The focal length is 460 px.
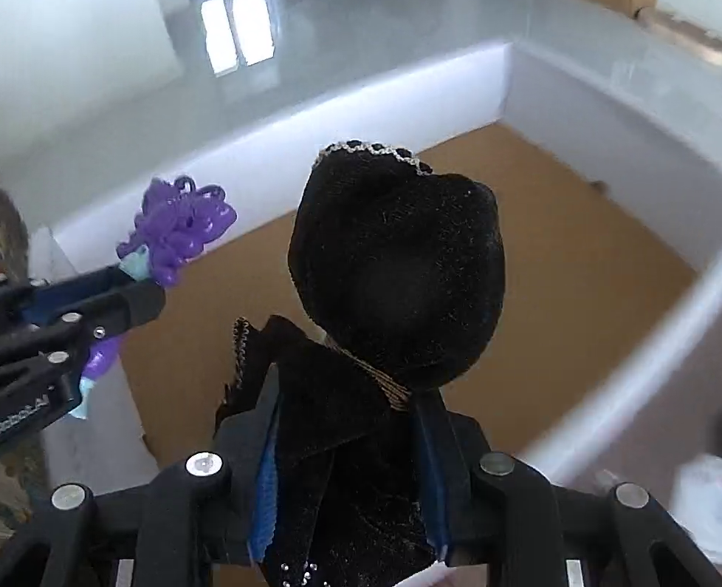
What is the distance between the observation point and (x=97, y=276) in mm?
173

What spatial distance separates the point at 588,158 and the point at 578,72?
82mm

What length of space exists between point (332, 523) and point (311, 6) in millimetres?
2734

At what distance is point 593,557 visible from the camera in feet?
0.215

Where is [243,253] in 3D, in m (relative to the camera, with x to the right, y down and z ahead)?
(-0.098, -0.032, 0.370)

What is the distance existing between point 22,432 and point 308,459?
3.32 inches

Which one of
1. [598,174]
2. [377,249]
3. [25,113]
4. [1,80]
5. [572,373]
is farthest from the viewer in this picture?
[25,113]

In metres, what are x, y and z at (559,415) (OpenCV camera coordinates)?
(0.127, 0.079, 0.265)

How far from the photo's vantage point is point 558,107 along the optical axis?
0.379 metres

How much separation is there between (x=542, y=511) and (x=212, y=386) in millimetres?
270

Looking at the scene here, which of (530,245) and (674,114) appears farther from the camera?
(674,114)

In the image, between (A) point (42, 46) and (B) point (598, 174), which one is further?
(A) point (42, 46)

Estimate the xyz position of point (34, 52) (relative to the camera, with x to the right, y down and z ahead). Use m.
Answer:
(-1.227, -0.884, 1.199)

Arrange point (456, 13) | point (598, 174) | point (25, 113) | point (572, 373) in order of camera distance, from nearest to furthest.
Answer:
point (572, 373) → point (598, 174) → point (25, 113) → point (456, 13)

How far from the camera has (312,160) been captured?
368 mm

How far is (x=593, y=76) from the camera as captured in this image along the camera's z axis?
0.341 m

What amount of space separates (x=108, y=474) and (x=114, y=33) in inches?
69.78

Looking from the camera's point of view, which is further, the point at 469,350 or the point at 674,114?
the point at 674,114

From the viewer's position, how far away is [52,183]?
4.673ft

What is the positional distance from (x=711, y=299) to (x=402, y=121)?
294 mm

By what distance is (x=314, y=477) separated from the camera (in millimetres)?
97

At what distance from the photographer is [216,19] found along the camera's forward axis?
7.551 ft

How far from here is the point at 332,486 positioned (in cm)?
9.9
